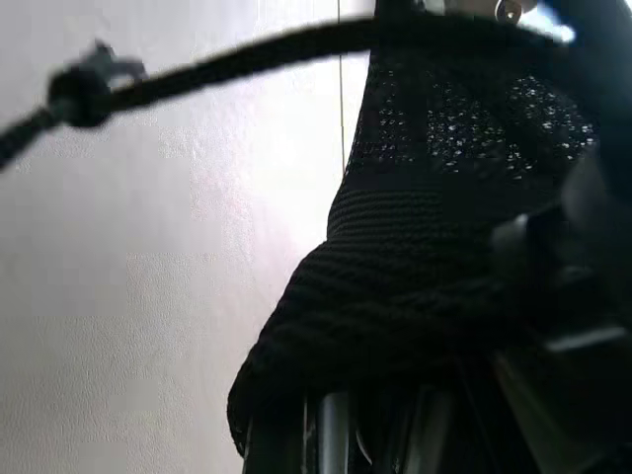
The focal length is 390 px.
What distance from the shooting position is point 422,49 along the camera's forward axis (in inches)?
3.27

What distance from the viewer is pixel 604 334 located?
5.2cm

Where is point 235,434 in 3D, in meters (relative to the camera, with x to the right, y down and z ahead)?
(-0.013, 0.033, 0.066)

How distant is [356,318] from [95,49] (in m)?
0.12

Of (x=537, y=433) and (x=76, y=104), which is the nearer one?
(x=537, y=433)

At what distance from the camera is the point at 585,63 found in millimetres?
61

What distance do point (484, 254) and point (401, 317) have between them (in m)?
0.02

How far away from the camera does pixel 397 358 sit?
0.211 feet

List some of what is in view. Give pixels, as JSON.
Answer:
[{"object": "thin cord", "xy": [248, 59]}]

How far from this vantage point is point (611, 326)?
5.1cm

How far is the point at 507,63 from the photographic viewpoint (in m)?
0.07

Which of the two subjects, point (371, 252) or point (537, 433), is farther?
point (371, 252)

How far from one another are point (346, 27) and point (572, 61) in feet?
0.17

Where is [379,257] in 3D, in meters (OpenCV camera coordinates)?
(0.013, 0.004, 0.076)

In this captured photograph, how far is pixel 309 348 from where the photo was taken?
0.07m

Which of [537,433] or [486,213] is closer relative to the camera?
[537,433]

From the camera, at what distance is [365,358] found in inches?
2.50
